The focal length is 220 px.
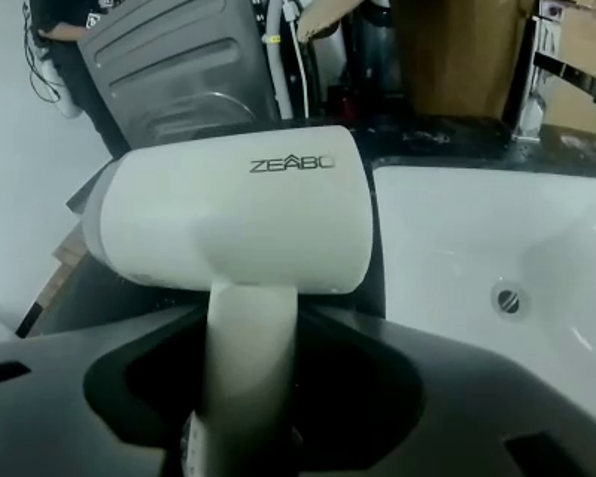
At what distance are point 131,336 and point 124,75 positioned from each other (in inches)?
25.37

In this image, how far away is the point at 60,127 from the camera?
90.1 cm

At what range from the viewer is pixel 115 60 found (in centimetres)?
32.4

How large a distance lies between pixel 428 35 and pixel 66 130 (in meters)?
2.021

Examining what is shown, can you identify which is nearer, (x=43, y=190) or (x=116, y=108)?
(x=116, y=108)

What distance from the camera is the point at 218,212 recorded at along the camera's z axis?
0.068 m

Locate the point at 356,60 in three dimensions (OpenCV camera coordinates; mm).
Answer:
(366, -939, 998)

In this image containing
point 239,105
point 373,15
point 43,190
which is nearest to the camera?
point 239,105

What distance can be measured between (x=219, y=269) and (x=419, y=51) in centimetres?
53.7

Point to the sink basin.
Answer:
[549, 246]

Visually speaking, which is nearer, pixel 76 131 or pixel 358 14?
pixel 358 14

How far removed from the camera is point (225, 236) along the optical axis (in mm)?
70

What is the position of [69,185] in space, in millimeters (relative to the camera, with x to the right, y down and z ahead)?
(-1631, -308, 1086)

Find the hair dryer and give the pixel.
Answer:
(231, 207)

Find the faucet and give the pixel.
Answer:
[543, 64]

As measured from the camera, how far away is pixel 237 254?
73 millimetres

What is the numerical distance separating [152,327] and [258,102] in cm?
47.1

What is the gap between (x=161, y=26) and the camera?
274 mm

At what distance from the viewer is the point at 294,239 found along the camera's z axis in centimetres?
7.2

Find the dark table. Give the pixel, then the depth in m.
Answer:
(431, 143), 0.245 m

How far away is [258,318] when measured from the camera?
8.1 cm
